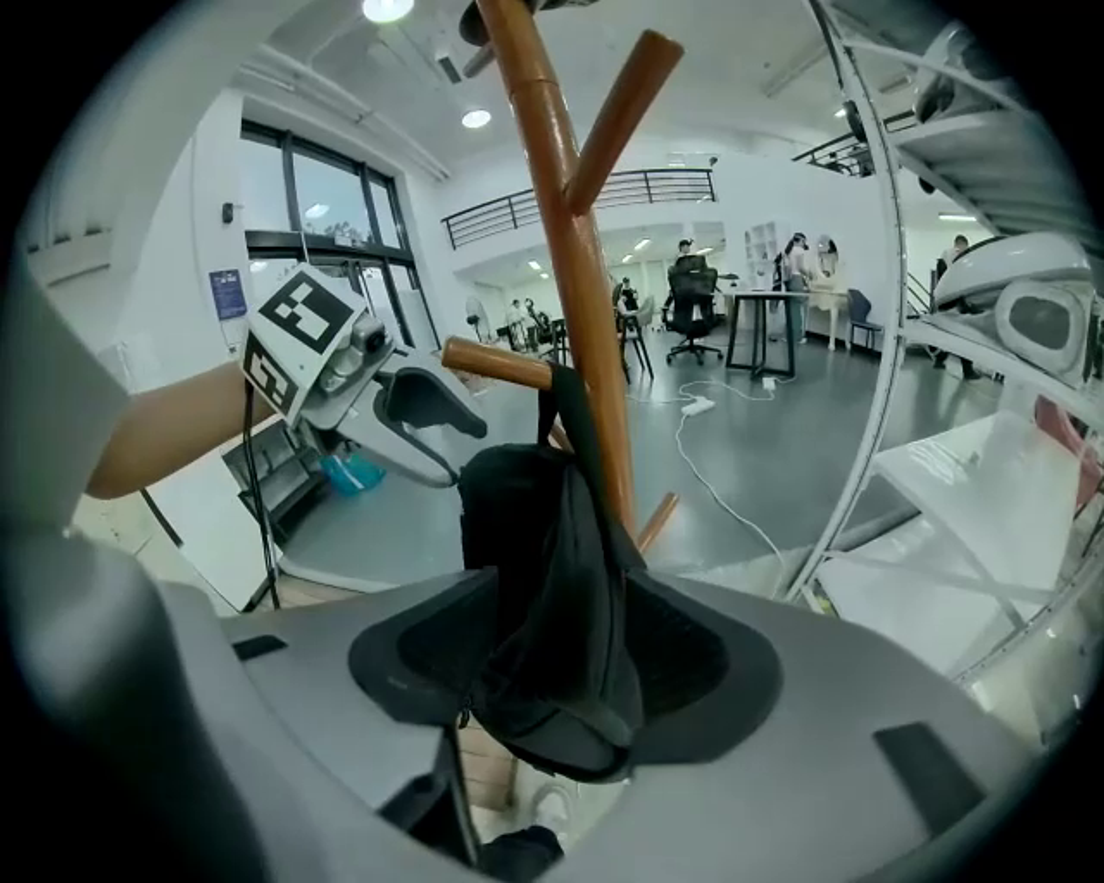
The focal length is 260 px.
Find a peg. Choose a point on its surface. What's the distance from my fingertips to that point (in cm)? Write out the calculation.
Where the fingertips would meet: pixel (542, 564), depth ≈ 10.7 cm
Peg: pixel (501, 366), depth ≈ 14.0 cm
Ahead = object depth − fingertip depth = 14.0 − 10.7 = 3.3 cm
Right of the fingertips ≈ -2.5 cm
Down from the fingertips ≈ -9.6 cm
Distance = √(ahead² + right² + down²) = √(3.3² + (-2.5)² + (-9.6)²) = 10.5 cm
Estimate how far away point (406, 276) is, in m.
3.848
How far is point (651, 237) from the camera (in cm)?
413.6
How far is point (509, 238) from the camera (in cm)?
440.4
